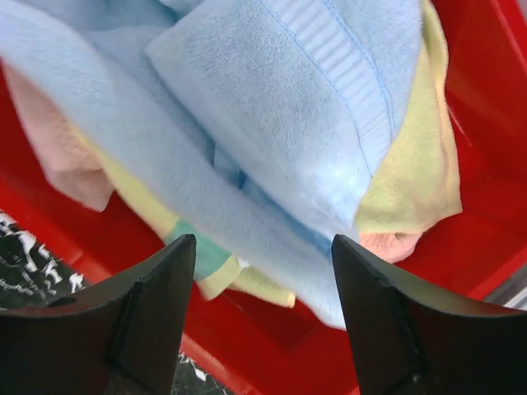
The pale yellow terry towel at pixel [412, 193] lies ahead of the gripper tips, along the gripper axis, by 10 cm.
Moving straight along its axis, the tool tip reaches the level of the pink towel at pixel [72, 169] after 6 cm.
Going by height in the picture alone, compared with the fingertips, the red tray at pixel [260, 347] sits lower.
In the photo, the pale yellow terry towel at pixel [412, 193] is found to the right of the gripper.
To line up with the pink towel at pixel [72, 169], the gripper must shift left.
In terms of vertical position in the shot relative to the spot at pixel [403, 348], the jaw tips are further up.
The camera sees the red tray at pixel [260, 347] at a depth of 27 cm.
